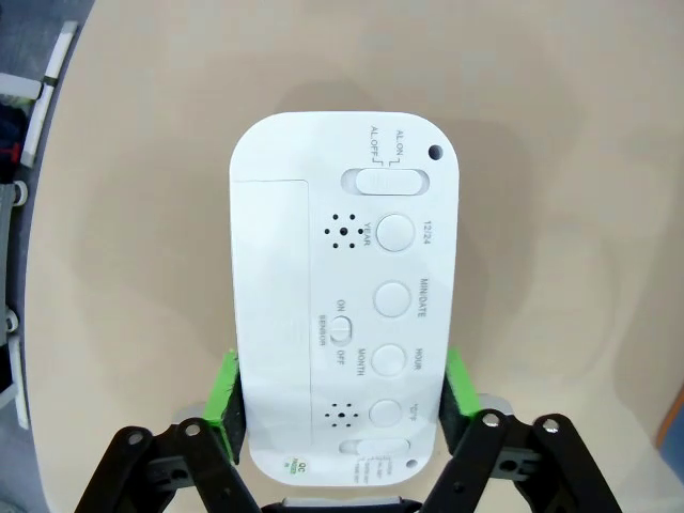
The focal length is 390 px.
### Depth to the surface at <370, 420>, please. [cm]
12.3 centimetres

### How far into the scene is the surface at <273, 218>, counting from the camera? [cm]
11.0 centimetres

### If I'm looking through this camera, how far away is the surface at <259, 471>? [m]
0.188 metres

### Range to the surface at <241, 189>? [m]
0.108 metres

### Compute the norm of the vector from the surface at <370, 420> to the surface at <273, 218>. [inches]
2.9 inches

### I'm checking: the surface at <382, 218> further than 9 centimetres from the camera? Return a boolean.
True

